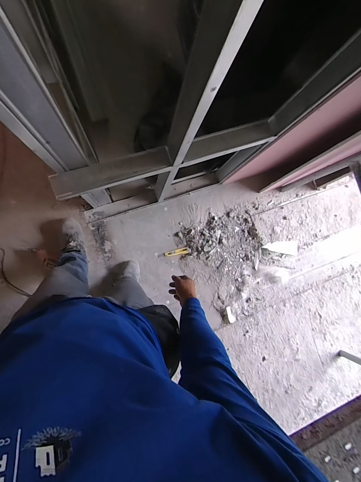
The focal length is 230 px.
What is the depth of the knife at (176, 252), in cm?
137.6
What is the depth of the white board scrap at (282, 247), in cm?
150.9
